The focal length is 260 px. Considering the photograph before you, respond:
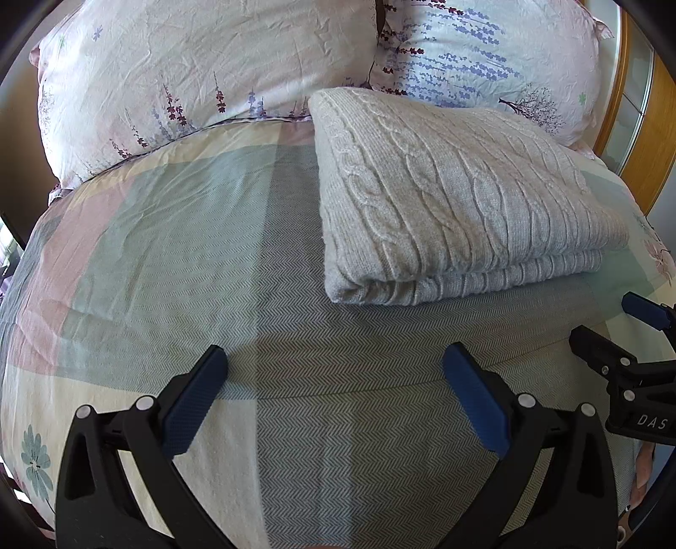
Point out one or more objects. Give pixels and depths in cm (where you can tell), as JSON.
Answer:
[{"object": "bedspread", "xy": [168, 253], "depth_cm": 16.8}, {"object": "grey-beige cable-knit sweater", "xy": [456, 198]}]

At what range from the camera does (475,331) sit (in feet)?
0.45

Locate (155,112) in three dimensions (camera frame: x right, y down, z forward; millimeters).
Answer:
(-249, -228, 240)

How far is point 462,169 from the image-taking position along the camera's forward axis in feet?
0.38

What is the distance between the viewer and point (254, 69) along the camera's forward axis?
0.771 feet

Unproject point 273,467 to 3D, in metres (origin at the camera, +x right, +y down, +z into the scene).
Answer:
(-0.029, 0.091, 0.098)

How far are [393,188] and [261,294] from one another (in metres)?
0.09

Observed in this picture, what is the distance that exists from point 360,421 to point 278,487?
2.12 inches

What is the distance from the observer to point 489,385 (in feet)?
0.25

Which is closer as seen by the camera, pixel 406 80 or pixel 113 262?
pixel 113 262

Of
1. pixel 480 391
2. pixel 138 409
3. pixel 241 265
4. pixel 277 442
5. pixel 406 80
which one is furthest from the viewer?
pixel 406 80

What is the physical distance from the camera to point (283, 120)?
0.29 m

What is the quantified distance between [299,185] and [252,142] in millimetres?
106

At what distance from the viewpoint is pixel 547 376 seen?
11.5 cm

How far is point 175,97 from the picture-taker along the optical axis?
0.23 m

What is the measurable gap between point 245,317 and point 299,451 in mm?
79

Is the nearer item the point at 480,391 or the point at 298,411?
the point at 480,391

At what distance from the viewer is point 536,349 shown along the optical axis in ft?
0.41
